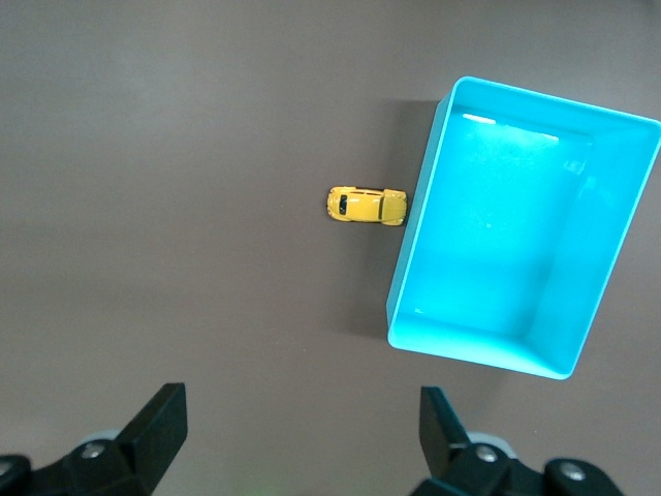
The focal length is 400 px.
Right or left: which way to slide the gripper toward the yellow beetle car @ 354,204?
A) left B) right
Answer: B) right
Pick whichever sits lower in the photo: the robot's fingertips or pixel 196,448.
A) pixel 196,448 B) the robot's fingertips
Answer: A) pixel 196,448
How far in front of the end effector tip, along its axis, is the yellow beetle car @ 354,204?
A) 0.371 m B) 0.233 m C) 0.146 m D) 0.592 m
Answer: A) 0.371 m
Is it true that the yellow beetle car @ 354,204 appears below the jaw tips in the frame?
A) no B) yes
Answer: A) no
